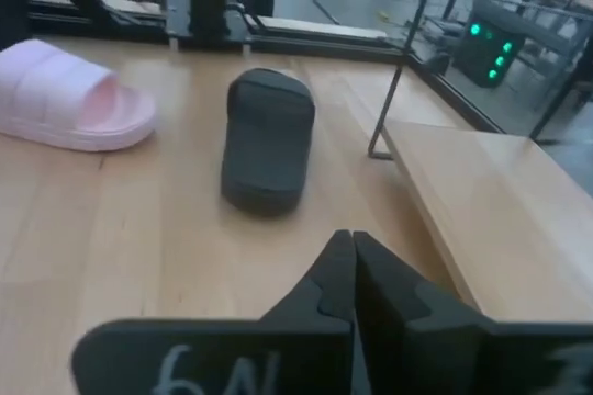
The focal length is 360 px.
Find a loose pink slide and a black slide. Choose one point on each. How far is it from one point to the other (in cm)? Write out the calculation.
Loose pink slide: at (57, 93), depth ~ 30.2 cm
Black slide: at (267, 153), depth ~ 33.4 cm
Offset across the image ~ 18.2 cm
Depth offset = 33.4 - 30.2 = 3.2 cm
Straight-line distance = sqrt(offset across the image**2 + depth offset**2) = sqrt(18.2**2 + 3.2**2) = 18.5 cm
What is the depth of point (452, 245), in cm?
26.7
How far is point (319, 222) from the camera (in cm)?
32.0
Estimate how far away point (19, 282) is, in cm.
22.6
